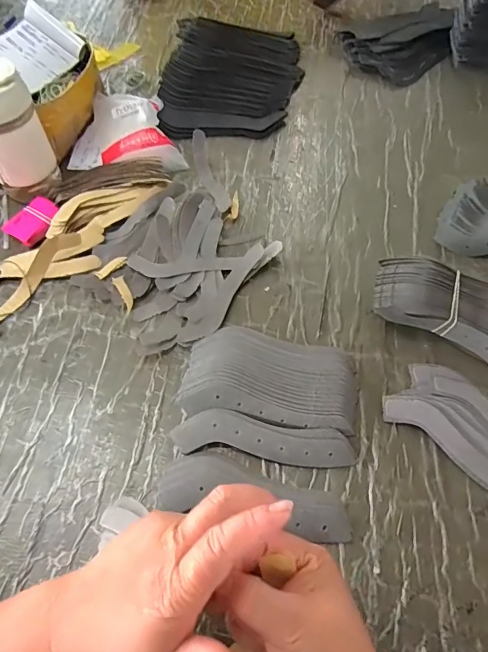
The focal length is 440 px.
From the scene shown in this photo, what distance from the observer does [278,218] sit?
1.920 feet

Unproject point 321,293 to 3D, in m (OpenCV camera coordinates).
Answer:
(0.092, -0.039, 0.519)

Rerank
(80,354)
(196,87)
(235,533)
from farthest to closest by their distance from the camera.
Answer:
(196,87), (80,354), (235,533)

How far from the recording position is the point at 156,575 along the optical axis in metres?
0.234

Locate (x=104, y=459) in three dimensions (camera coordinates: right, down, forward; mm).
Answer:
(-133, 127, 418)

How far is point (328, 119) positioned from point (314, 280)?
315 mm

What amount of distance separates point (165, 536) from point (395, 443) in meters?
0.258

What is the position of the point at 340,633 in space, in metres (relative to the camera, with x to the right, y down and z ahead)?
(0.054, 0.171, 0.244)

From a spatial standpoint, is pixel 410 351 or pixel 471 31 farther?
pixel 471 31

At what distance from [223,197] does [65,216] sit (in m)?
0.205

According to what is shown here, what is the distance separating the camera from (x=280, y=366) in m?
0.444

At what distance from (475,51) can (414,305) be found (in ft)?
1.822

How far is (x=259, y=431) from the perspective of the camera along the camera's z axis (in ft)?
1.365

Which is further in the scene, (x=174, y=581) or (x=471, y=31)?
(x=471, y=31)

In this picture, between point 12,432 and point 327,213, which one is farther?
point 327,213

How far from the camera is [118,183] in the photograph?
584 mm

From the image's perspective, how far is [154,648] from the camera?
22.1 centimetres

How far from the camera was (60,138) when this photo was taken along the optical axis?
2.034ft

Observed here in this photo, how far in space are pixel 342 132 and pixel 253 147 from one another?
5.57 inches

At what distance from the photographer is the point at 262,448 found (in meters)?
0.414

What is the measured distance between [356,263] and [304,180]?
0.162 meters

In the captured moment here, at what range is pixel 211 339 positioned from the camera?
0.478 meters

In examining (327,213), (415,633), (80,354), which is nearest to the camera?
(415,633)
